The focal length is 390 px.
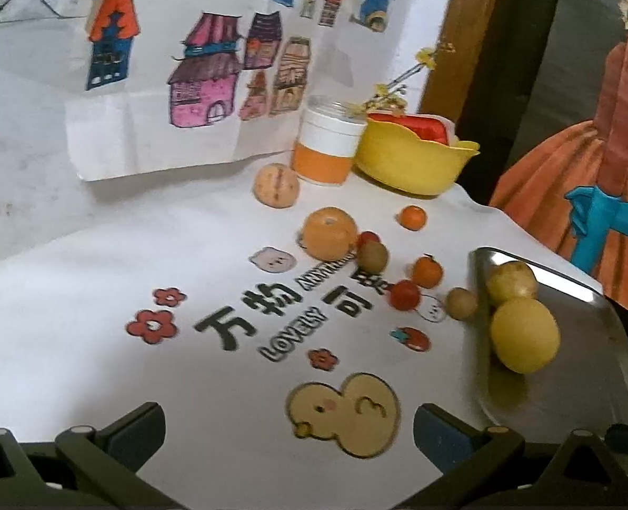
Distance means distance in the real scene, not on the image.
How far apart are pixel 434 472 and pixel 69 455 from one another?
6.95 inches

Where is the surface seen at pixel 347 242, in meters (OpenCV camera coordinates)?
(0.027, -0.010, 0.320)

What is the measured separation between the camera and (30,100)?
202 millimetres

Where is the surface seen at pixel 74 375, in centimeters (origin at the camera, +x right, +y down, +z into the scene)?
(-12.4, 5.9, 16.8)

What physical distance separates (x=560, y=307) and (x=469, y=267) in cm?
12.1

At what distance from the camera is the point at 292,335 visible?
0.800 ft

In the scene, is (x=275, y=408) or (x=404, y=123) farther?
(x=404, y=123)

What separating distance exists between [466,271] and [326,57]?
0.33m

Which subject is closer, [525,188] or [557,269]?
[557,269]

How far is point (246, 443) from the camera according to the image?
0.17 m

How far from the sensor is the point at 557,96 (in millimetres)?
685

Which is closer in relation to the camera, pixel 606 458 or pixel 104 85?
pixel 606 458

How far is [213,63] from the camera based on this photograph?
31.9 centimetres

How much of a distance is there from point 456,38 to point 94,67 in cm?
59.4

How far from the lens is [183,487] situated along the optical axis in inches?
5.41

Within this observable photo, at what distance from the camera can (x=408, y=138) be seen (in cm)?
48.8

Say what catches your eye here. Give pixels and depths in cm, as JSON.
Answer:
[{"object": "steel tray", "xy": [602, 310], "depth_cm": 38.6}]

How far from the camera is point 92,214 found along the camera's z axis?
288 millimetres
